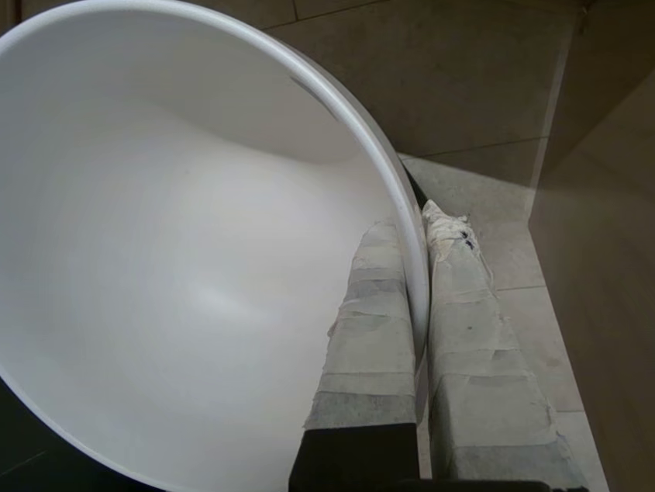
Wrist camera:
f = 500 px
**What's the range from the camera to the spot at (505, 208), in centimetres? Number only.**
111.7

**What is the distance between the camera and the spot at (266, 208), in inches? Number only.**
6.5

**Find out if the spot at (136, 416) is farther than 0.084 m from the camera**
Yes.

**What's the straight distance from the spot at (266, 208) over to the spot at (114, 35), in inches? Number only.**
2.7

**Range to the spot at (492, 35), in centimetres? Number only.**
103.7

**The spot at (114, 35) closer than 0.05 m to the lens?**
No.

